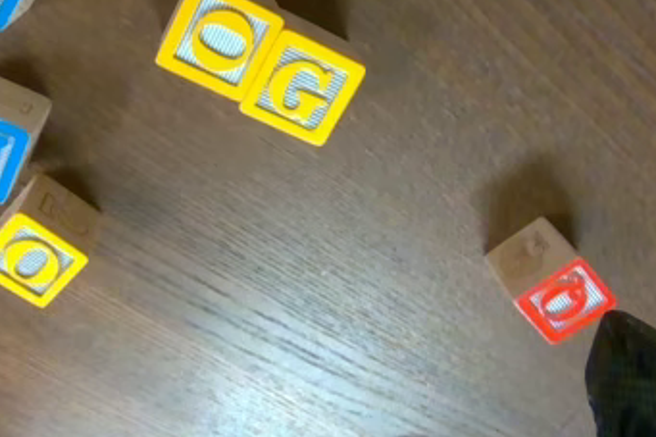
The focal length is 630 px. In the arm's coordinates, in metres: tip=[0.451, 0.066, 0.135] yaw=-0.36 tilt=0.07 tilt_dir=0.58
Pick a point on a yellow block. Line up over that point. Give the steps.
Yellow block: at (308, 79)
Where the gripper would land: (226, 107)
Offset right in the picture: about 0.026 m
Offset up in the picture: about 0.009 m
Picture right, in the arm's axes = (cos(yaw), sin(yaw)) = (cos(-0.36), sin(-0.36)) = (0.936, -0.352)
Picture up, in the arm's axes = (-sin(yaw), cos(yaw)) = (0.352, 0.936)
Move = offset right * picture right + offset up * picture up = 0.026 * (0.936, -0.352) + 0.009 * (0.352, 0.936) = (0.028, -0.001) m
New position = tip + move = (0.451, 0.066) + (0.028, -0.001) = (0.479, 0.065) m
Length of the move = sqrt(0.028^2 + (-0.001)^2) = 0.028 m
Lined up already (within 0.02 m)? 0.028 >= 0.02, so no
